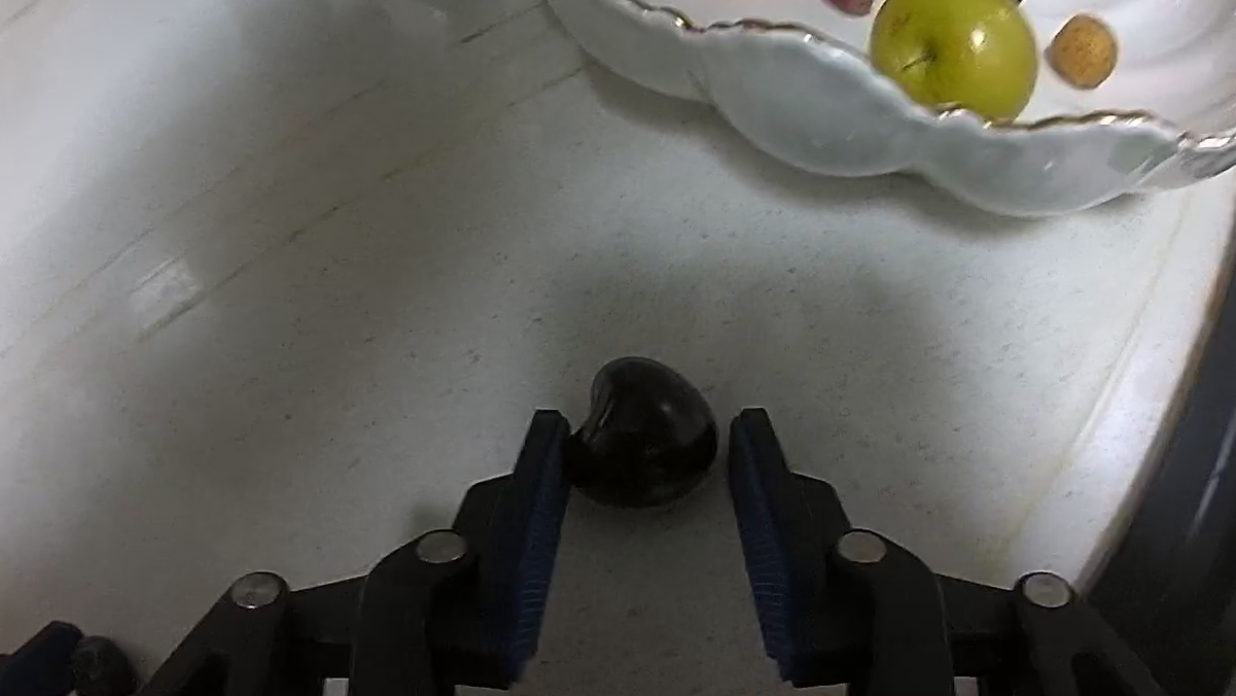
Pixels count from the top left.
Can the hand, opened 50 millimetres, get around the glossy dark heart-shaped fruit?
Yes.

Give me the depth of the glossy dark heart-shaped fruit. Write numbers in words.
One hundred ten millimetres.

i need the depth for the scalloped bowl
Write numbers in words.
One hundred millimetres.

